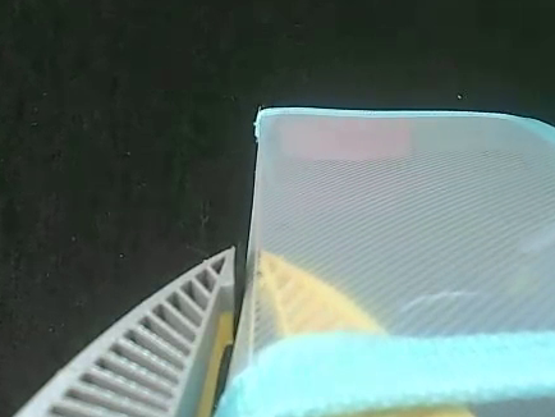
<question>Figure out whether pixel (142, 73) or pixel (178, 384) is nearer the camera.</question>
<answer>Pixel (178, 384)</answer>
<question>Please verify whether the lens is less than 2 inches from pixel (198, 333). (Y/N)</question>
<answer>N</answer>
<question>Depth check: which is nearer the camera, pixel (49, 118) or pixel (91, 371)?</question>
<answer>Pixel (91, 371)</answer>
